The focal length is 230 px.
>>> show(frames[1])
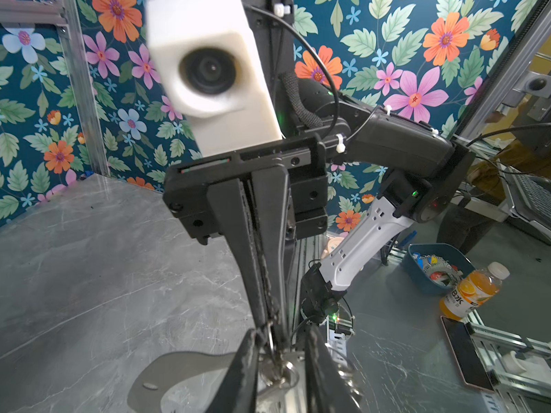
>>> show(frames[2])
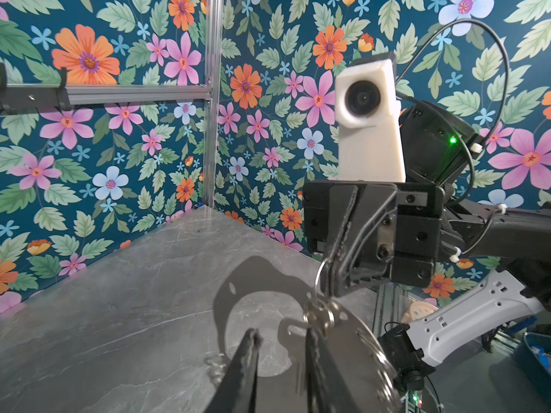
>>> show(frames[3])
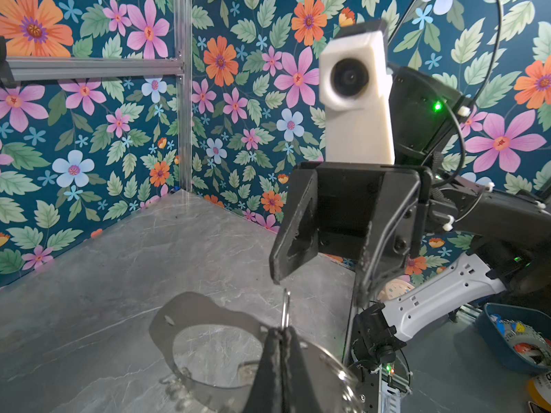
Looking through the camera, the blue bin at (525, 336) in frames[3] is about 61.4 cm away.
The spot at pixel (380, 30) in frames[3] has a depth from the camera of 12.0 cm.
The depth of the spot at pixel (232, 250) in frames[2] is 75.6 cm.
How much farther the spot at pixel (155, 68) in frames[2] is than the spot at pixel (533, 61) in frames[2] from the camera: 18.2 cm.
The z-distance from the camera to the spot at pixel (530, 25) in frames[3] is 41.6 cm.
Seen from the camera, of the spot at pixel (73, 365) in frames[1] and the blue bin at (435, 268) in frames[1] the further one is the blue bin at (435, 268) in frames[1].
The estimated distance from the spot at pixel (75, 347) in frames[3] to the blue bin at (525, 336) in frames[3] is 109.5 cm.
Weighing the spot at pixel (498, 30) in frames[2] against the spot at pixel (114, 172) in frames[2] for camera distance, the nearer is the spot at pixel (498, 30) in frames[2].
